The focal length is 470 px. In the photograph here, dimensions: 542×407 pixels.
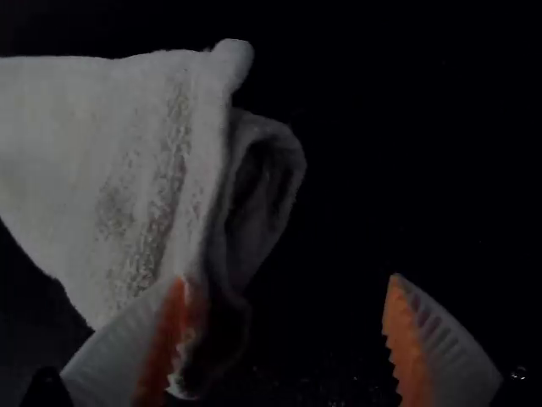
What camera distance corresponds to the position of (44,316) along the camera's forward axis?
0.813 feet

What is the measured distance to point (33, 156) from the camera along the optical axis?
0.542ft

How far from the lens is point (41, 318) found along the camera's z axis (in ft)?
0.824

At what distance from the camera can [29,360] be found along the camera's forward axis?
0.264 metres
